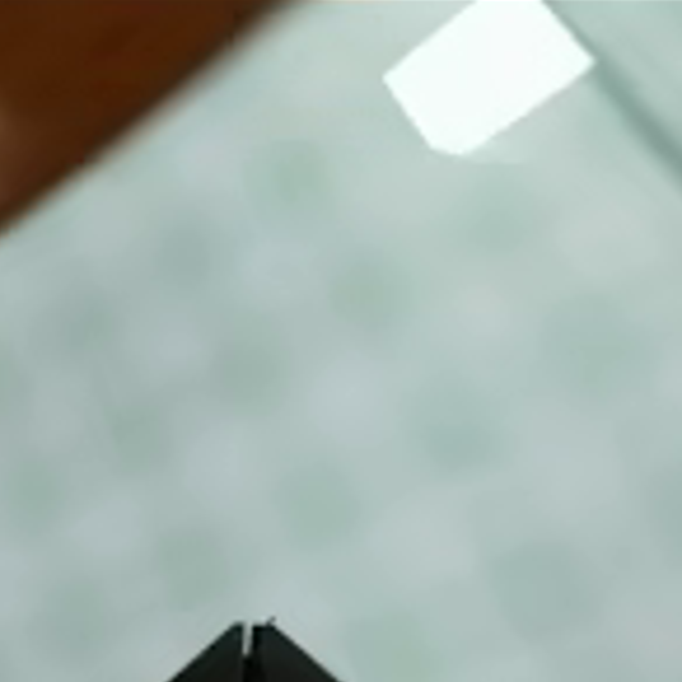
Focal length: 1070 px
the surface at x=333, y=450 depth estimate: 55.0 cm
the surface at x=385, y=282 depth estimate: 57.6 cm
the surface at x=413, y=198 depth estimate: 58.9 cm
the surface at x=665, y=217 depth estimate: 54.6 cm
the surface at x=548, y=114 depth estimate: 58.4 cm
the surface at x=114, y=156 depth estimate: 66.1 cm
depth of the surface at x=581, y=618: 48.6 cm
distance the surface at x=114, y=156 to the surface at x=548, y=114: 25.8 cm
